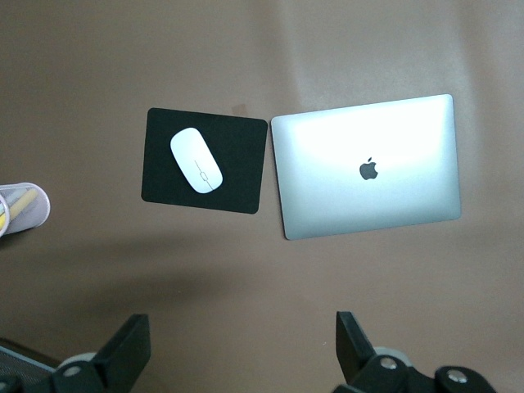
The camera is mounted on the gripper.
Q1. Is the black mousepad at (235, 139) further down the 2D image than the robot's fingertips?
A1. No

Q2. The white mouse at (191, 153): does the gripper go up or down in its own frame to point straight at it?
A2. up

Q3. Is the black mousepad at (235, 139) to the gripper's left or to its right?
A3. left

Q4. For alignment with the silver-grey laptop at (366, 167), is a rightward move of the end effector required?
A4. Yes

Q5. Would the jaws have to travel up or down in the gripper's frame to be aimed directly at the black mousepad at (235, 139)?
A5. up

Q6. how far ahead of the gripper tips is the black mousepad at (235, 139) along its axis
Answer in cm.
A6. 38.6

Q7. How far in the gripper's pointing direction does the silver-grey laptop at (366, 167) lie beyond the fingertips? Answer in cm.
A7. 37.7

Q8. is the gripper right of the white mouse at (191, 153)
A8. Yes

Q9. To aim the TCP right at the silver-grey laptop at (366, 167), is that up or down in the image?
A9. up

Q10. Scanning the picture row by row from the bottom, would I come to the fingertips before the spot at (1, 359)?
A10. No

